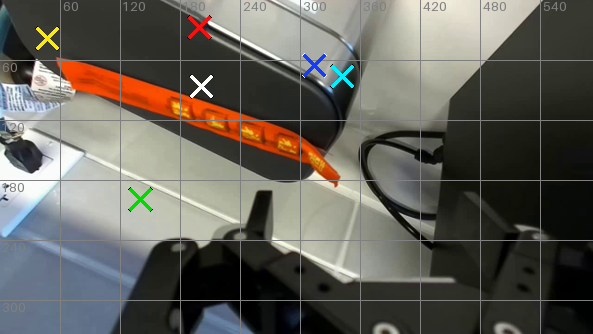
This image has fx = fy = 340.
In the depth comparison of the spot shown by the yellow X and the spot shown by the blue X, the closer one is the spot shown by the blue X.
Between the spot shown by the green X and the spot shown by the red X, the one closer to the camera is the spot shown by the red X.
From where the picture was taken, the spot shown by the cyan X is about 21.0 centimeters away.
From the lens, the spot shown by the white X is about 22.1 centimeters away.
